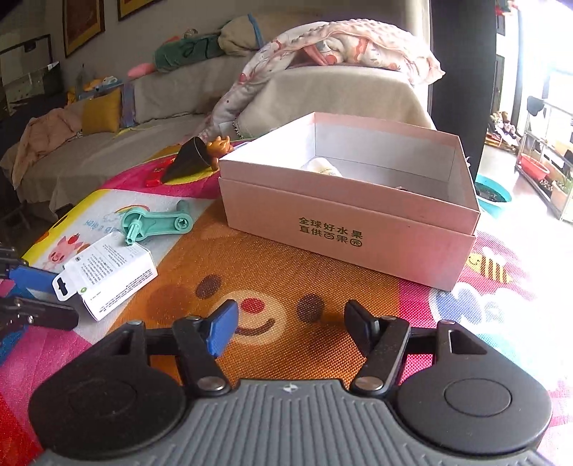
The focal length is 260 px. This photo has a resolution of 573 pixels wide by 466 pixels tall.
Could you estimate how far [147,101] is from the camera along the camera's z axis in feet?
3.82

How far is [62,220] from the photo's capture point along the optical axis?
0.945ft

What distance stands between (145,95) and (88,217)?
1.27 metres

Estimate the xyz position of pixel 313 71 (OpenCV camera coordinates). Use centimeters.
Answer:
(4.1, -29.1, 39.2)

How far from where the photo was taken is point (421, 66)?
0.42 m

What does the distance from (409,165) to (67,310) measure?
0.38 metres

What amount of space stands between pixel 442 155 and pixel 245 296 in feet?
0.92

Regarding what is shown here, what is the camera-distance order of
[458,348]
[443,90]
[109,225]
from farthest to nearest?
1. [443,90]
2. [109,225]
3. [458,348]

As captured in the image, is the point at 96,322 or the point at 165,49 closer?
the point at 96,322

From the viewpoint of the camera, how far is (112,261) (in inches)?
6.90

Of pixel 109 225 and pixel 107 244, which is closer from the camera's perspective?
pixel 107 244

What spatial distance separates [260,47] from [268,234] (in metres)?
1.02

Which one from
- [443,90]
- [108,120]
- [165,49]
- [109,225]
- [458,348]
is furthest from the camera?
[108,120]

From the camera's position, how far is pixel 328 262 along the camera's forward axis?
0.20m

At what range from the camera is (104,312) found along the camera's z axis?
16.0 centimetres

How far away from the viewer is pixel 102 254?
0.597 ft

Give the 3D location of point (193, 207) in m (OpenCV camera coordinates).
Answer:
(-0.107, -0.038, 0.282)

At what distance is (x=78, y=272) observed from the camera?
162 mm

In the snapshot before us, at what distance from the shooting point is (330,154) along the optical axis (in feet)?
1.17

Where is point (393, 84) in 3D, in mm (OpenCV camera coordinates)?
(168, -252, 353)

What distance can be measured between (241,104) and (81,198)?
0.83 meters

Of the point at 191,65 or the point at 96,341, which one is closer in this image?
the point at 96,341

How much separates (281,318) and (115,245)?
0.500 ft
